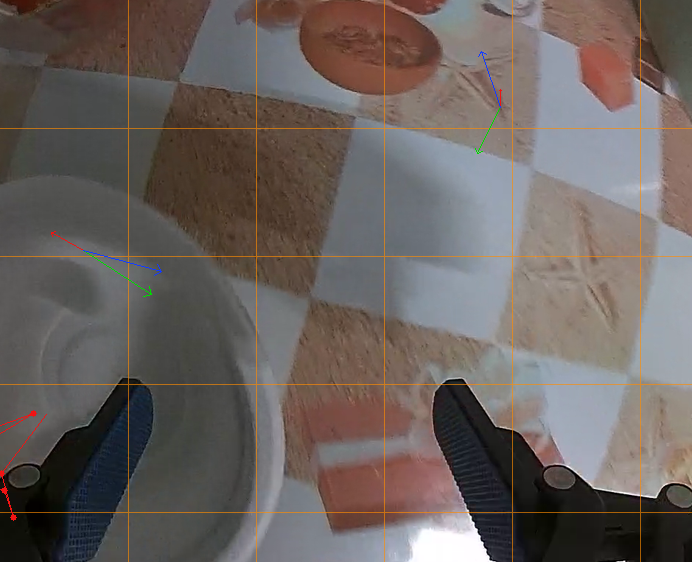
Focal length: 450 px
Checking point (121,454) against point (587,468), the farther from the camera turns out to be point (587,468).
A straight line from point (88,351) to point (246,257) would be six centimetres long.
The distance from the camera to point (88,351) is twelve centimetres.
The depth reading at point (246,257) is thirteen centimetres.
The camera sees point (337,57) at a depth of thirteen centimetres.
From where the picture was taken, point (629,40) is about fourteen centimetres away.
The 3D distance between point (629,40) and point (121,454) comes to twenty-two centimetres.
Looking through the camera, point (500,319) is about thirteen centimetres away.
